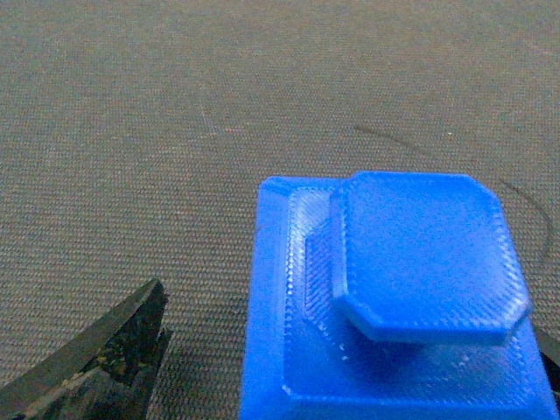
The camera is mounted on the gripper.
The spot at pixel (185, 163) is how far from the camera? 15.8 cm
Of the spot at pixel (102, 110) and the spot at pixel (201, 269), is the latter farther from the camera? Write 1 for yes and 0 for no. 0
What depth would a depth sensor at the camera report for the spot at pixel (129, 302)? 8.6 cm
How far into the scene is the spot at pixel (34, 208), counting from the camera? 14.4 cm
How far back from the lens is the spot at pixel (66, 282)? 12.6 cm
